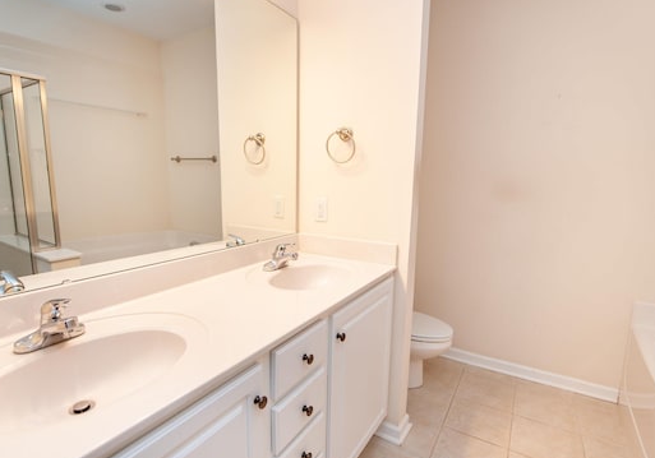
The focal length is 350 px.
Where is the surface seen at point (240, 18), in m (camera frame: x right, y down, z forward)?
(-0.37, -0.90, 1.49)

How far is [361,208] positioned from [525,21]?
146cm

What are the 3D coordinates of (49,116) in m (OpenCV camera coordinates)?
(-0.78, -0.31, 0.97)

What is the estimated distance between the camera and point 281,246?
157 cm

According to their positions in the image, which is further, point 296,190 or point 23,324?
point 296,190

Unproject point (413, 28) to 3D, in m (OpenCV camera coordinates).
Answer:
(0.34, -0.81, 1.41)

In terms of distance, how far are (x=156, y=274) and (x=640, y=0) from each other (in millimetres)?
2519

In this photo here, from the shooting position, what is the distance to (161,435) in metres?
0.60

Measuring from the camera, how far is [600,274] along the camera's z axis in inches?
75.5

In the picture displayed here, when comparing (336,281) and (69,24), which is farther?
(336,281)

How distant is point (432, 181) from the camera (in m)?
2.32

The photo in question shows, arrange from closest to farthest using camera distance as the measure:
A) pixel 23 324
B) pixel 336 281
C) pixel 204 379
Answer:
pixel 204 379, pixel 23 324, pixel 336 281

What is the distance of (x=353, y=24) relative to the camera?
1.54 m

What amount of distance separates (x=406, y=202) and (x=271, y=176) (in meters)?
0.67

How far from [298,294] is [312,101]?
986mm

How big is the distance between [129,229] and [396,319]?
3.77ft

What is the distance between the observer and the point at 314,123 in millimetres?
1703

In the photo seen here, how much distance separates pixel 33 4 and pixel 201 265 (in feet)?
2.91

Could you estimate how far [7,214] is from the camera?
2.97ft

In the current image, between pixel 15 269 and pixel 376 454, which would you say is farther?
pixel 376 454

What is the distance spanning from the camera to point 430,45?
224 cm

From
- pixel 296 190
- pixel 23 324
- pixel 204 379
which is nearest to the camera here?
pixel 204 379

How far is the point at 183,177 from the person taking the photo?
1.30m
